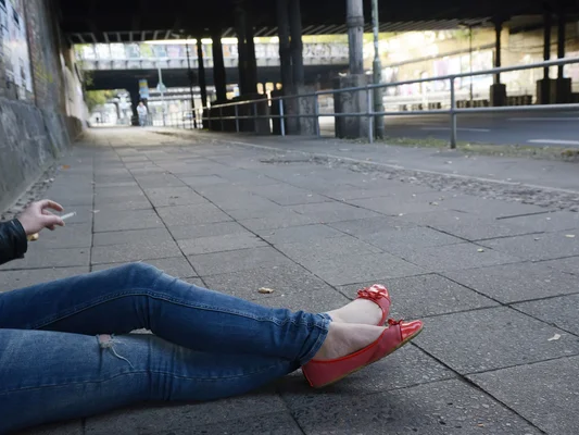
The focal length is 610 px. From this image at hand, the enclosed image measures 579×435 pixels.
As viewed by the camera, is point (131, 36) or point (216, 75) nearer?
point (216, 75)

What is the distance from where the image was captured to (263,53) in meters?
49.6

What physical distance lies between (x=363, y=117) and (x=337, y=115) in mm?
894

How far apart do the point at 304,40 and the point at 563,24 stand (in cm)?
3707

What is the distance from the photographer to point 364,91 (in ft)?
42.2

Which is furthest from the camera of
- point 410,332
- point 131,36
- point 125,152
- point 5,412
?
point 131,36

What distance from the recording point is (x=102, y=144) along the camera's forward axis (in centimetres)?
1751

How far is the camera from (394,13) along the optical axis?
28382 millimetres

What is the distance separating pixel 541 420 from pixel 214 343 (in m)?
0.94

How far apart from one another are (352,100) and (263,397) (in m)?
11.1

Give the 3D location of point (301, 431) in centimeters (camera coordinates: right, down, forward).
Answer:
(3, 60, 170)

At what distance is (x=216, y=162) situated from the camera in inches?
382

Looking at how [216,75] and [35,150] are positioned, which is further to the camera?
[216,75]

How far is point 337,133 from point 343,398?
12095 millimetres

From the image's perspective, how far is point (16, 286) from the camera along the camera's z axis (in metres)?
3.13

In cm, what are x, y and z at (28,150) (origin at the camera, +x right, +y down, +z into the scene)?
(-327, -84, 758)

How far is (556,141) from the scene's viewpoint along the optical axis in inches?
380

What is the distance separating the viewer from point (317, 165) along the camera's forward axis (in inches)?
331

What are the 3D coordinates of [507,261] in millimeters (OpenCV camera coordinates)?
(1159, 234, 3222)

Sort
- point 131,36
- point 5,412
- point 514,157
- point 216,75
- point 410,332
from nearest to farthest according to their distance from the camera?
point 5,412
point 410,332
point 514,157
point 216,75
point 131,36

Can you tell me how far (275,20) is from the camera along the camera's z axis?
26950mm

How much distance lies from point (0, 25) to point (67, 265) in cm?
490

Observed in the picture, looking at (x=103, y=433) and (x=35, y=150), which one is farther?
(x=35, y=150)
